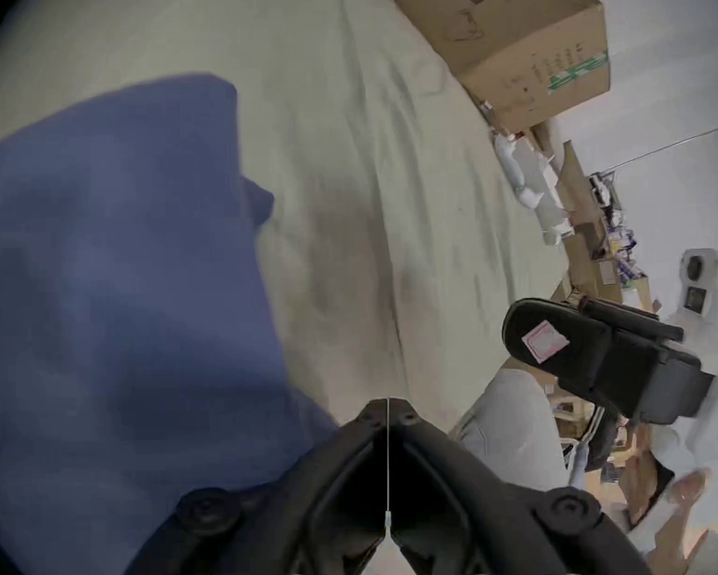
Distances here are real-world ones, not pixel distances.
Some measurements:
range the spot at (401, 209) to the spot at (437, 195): 0.064 metres
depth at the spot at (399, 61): 0.291 metres
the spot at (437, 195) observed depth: 0.226 metres
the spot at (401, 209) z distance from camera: 0.185 metres
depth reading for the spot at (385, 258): 0.166 metres
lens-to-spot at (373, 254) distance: 0.160 metres
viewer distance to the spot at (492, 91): 0.569 metres
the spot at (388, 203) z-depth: 0.178 metres
